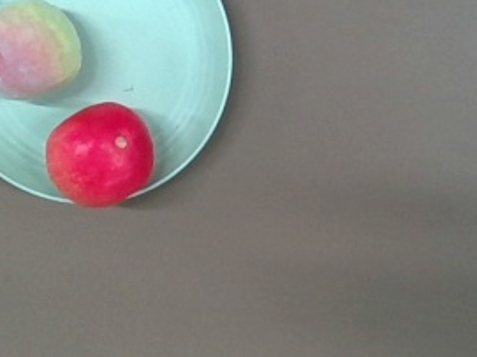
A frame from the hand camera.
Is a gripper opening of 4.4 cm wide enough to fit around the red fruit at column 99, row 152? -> No
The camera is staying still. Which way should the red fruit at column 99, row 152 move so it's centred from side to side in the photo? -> Right
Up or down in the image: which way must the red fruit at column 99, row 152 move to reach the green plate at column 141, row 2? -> Up
